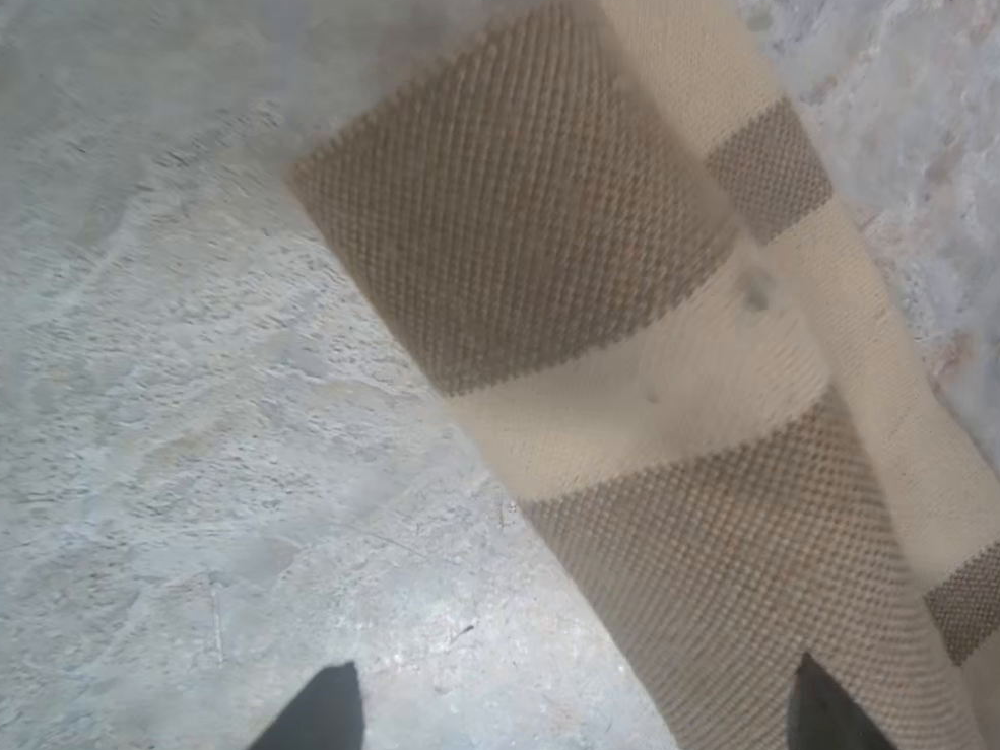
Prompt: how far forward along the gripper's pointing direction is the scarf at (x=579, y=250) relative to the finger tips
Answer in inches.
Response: about 2.5 in

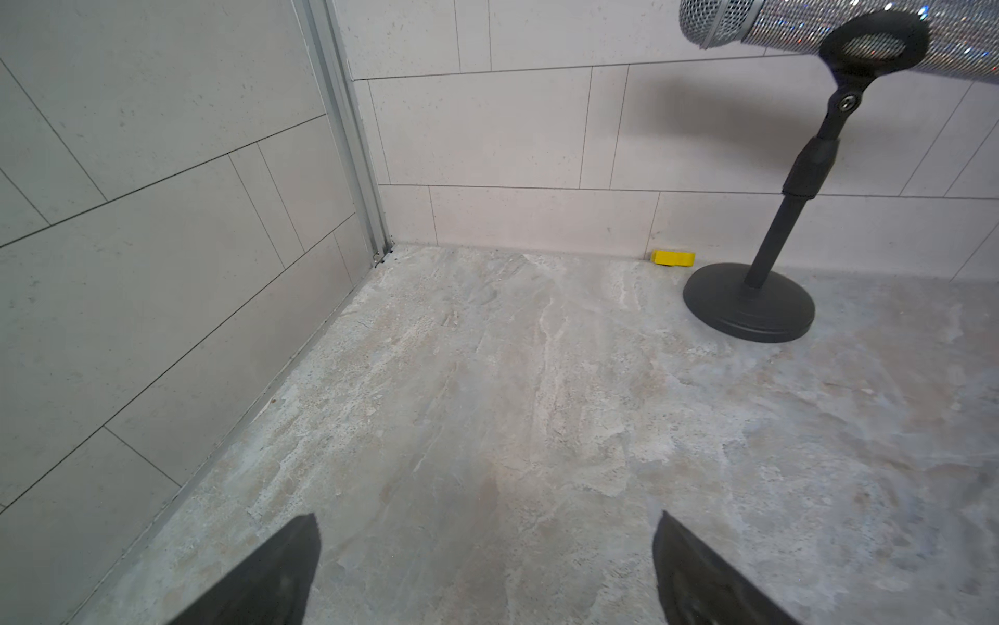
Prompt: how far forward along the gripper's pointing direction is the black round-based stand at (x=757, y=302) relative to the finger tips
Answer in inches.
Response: about 9.9 in

